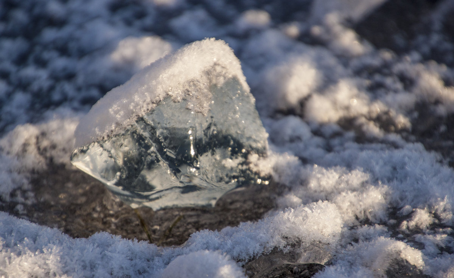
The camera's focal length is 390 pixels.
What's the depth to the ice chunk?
20 centimeters.

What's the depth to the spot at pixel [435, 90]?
26 centimeters.

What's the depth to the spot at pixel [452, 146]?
24 centimeters.

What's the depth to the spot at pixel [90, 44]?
28 centimeters.

